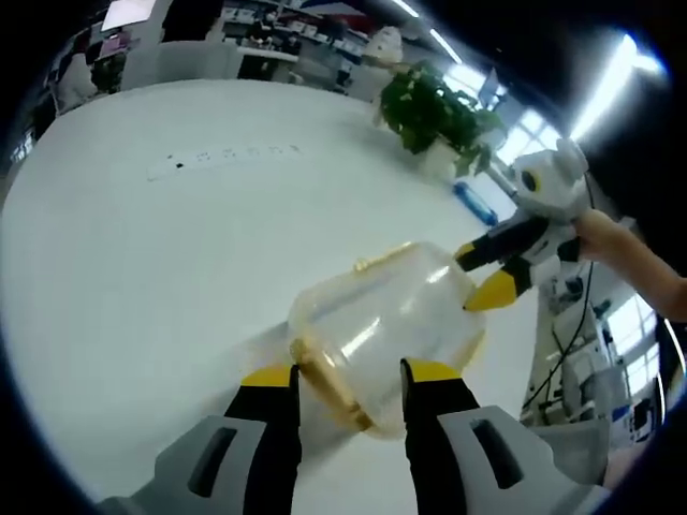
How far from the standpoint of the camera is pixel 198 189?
222mm

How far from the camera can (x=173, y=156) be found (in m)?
0.232

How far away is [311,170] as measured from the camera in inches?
13.58

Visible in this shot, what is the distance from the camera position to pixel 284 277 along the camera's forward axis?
0.690 ft

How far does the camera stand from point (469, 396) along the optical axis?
0.063m

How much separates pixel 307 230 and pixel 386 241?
114mm

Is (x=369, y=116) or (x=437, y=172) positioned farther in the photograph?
(x=369, y=116)

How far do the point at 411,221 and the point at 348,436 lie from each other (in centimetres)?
33.4

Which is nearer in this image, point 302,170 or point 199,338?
point 199,338

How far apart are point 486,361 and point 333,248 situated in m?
0.267

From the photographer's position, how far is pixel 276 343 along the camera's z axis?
16.8cm

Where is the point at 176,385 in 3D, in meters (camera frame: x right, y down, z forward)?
(-0.125, 0.092, 0.109)

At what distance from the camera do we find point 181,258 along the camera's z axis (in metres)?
0.169

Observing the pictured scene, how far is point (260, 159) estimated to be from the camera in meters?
0.307

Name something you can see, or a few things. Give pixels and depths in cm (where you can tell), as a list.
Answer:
- clear plastic container (380, 322)
- potted plant (435, 107): 41.9 cm
- white table (140, 269)
- yellow latch (329, 381): 10.3 cm

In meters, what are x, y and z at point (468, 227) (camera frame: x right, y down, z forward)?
(0.289, -0.072, 0.501)

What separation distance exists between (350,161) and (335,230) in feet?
0.702

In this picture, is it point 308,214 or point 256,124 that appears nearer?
point 308,214
